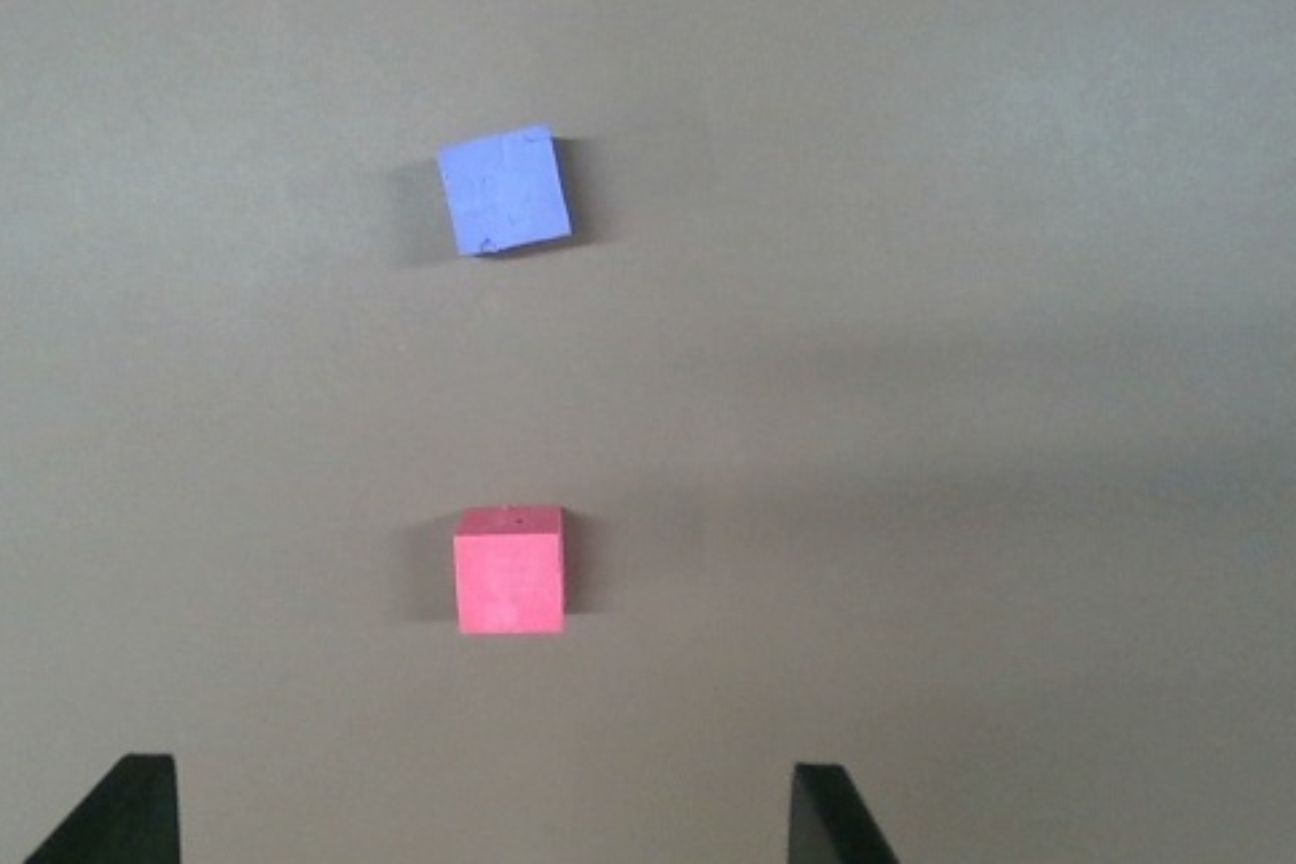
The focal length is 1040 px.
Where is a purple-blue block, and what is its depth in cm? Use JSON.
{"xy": [503, 178], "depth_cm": 55.4}
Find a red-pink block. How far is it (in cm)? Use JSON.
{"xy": [508, 551], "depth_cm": 59.0}
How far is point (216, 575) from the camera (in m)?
0.657
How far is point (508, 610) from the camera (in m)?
0.596
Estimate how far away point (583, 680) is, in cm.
66.3
